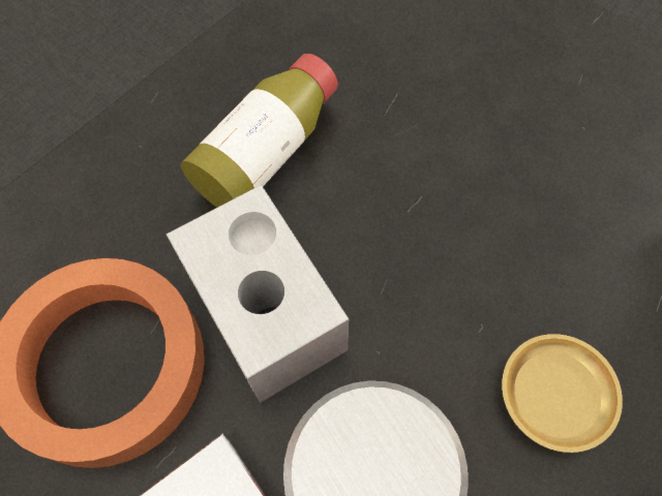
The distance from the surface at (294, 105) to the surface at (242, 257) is 106 mm.
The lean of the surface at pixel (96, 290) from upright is 0°.
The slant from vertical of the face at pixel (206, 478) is 90°.
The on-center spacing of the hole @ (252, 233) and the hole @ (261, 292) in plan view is 32 mm.
